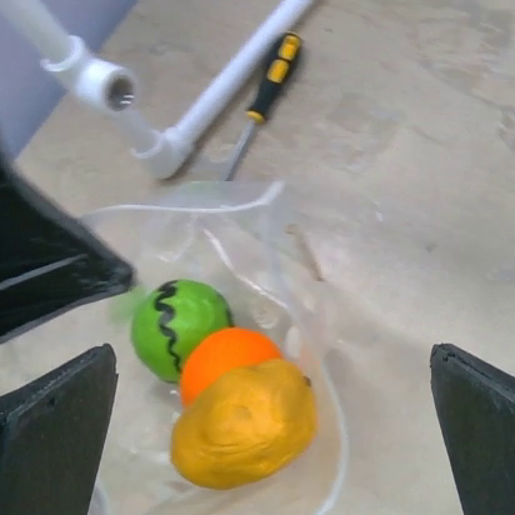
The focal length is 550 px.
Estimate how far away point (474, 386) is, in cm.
12.0
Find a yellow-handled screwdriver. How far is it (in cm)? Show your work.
Pixel: (286, 51)
Edge pixels: (228, 180), (294, 33)
Size in pixels = √((294 − 228)² + (180 − 33)²) = 161 px
Actual size ≈ 16.4 cm
Depth = focal length × actual size ÷ size in pixels = 550 × 16.4 ÷ 161 = 56.0 cm
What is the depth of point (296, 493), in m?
0.412
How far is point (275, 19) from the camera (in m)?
0.566
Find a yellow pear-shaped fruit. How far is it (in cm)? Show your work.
Pixel: (245, 429)
Edge pixels: (172, 449), (314, 401)
Size in pixels = √((314 − 172)² + (449 − 401)²) = 150 px
Actual size ≈ 8.3 cm
Depth = focal length × actual size ÷ size in pixels = 550 × 8.3 ÷ 150 = 30.4 cm
